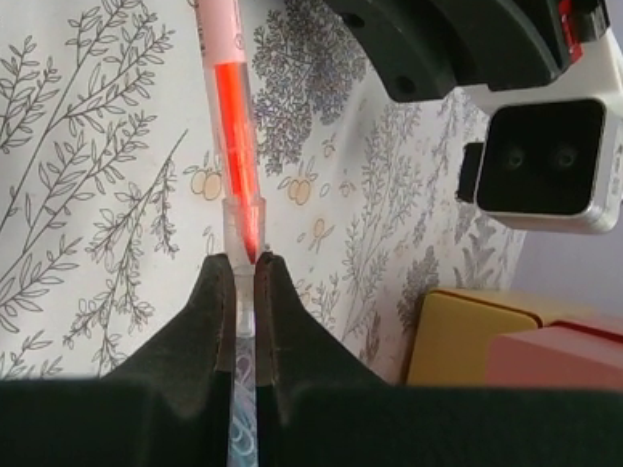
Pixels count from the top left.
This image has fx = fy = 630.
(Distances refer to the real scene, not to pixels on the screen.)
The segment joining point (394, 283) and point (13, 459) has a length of fourteen inches.
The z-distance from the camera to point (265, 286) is five inches.
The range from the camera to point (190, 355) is three inches.
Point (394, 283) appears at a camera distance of fifteen inches.
